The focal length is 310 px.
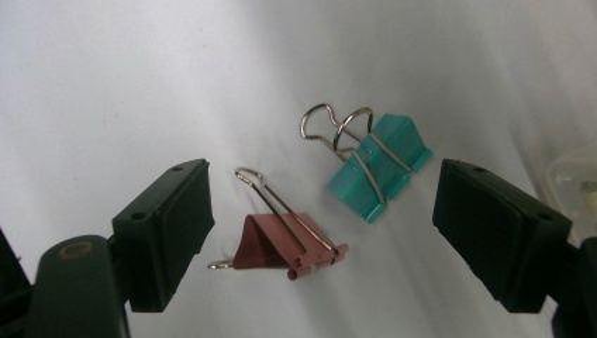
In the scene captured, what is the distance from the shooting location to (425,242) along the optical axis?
141mm

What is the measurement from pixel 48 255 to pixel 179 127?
8.8cm

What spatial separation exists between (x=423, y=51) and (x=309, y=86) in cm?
5.4

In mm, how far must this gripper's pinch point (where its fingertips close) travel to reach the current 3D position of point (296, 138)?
36

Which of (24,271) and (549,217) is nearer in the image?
(549,217)

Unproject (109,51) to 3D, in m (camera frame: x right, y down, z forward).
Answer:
(-0.088, -0.055, 0.141)

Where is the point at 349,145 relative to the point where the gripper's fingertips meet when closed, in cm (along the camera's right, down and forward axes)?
(1.5, -1.7, 2.8)

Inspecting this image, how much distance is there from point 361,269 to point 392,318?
28 mm

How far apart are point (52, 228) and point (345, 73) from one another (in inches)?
6.19

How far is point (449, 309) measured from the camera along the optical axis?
0.467ft

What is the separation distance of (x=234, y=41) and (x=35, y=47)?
9.3 centimetres

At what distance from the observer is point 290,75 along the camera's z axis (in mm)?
140

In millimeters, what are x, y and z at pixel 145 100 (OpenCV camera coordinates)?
(-71, -32, 142)

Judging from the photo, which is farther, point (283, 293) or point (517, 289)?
point (283, 293)

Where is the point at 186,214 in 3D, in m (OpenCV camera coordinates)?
(-0.030, 0.012, 0.082)

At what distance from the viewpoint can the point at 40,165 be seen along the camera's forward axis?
14.5 centimetres

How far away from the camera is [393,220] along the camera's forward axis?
0.141 m

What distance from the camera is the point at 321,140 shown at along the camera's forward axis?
140 mm

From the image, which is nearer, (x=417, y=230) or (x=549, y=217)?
(x=549, y=217)

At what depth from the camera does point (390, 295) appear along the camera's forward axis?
0.143 meters

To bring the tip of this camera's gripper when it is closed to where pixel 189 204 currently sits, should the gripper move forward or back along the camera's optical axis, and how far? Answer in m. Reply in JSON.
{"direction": "back", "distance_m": 0.028}

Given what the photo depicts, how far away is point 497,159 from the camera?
138 mm

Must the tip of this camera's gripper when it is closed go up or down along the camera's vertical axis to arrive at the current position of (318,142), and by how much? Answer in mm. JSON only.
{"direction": "up", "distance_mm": 18}

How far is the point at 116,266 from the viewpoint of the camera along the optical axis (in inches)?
2.51

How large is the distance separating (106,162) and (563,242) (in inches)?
6.60
